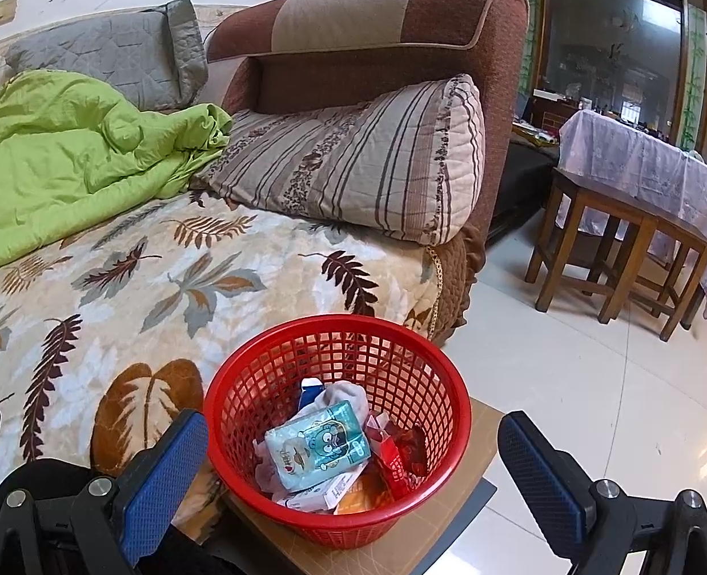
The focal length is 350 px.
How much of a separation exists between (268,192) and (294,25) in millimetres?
488

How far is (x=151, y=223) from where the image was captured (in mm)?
562

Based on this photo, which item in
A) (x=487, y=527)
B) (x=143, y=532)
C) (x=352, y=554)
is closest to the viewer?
(x=143, y=532)

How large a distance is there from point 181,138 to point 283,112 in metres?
0.33

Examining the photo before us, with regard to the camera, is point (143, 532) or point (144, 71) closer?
point (143, 532)

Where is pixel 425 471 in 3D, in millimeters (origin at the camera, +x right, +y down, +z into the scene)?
(64, 161, 275)

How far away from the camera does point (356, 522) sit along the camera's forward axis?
0.578ft

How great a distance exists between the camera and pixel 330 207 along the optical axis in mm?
546

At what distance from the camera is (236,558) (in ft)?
1.52

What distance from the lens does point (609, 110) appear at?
2.18 m

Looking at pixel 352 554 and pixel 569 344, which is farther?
pixel 569 344

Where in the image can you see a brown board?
(434,551)

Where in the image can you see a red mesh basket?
[440,385]

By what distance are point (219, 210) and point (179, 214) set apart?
0.08 meters

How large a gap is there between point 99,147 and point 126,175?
5.32 inches

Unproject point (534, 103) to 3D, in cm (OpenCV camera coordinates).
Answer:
(144.5, -150.5, 227.2)

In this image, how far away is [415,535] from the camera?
1.003 ft

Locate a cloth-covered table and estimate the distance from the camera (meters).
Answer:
(639,174), 1.130 meters

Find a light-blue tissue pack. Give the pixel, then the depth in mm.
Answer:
(317, 445), 254 mm

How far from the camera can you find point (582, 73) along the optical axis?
2.15 meters

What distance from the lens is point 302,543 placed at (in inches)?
11.66
